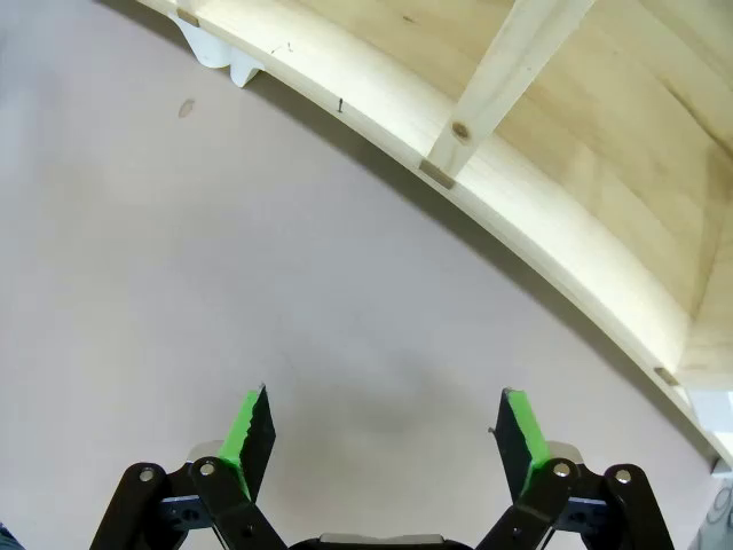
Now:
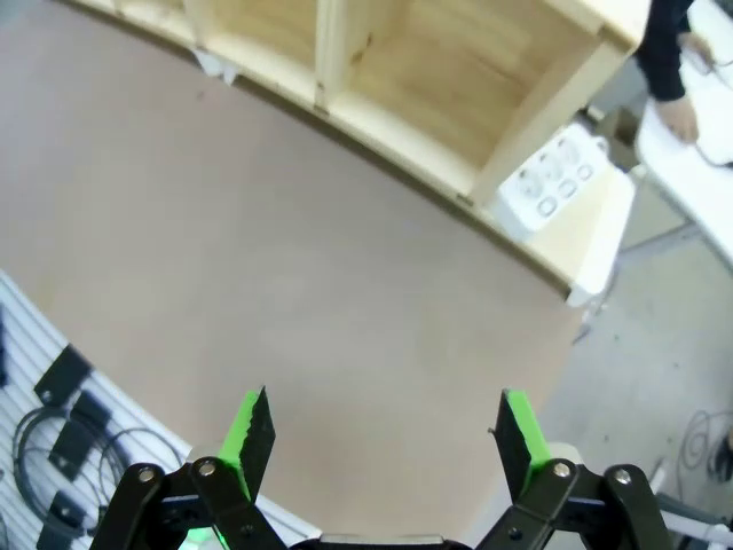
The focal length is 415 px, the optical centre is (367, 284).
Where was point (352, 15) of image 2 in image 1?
out of view
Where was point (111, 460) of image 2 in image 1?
out of view
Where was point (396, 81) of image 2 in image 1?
[573, 126]
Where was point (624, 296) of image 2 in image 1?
hidden
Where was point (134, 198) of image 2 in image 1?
[66, 304]
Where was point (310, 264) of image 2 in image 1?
[386, 462]
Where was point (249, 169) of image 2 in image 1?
[272, 266]
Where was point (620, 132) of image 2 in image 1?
hidden
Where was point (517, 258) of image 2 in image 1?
[676, 422]
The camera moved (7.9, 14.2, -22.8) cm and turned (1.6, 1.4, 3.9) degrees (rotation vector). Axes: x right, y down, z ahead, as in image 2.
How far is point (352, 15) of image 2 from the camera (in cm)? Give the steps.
Match in image 1: out of view, so can't triangulate
Estimated depth ≈ 31.9 cm
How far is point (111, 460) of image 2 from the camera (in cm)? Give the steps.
Match in image 1: out of view, so can't triangulate
Estimated depth ≈ 51.4 cm
